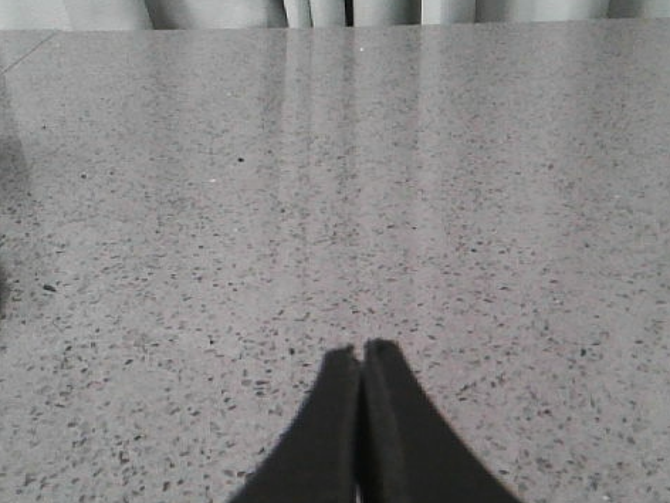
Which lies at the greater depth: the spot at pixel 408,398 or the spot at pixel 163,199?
The spot at pixel 163,199.
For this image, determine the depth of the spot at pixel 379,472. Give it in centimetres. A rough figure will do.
8 centimeters.
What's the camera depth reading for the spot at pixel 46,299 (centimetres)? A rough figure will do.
26 centimeters.
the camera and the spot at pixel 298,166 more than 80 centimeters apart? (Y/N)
N.
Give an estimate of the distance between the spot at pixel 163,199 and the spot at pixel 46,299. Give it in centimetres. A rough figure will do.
8 centimeters.
